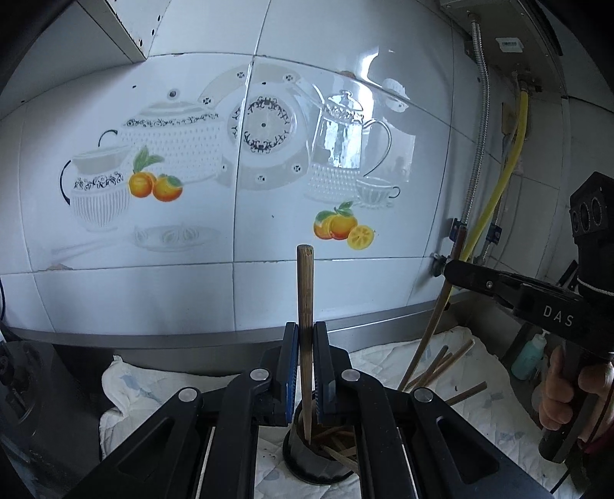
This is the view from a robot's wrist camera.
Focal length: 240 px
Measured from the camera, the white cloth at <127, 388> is 0.235 m away.
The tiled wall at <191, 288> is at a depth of 0.273 m.
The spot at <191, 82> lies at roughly 0.167 m from the camera.
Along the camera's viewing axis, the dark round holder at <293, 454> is 0.221 m out.
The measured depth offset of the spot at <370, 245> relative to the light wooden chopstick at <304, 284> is 0.237 m.
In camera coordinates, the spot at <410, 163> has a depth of 0.308 m.
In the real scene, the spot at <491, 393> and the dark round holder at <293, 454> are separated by 0.444 m, point to point.
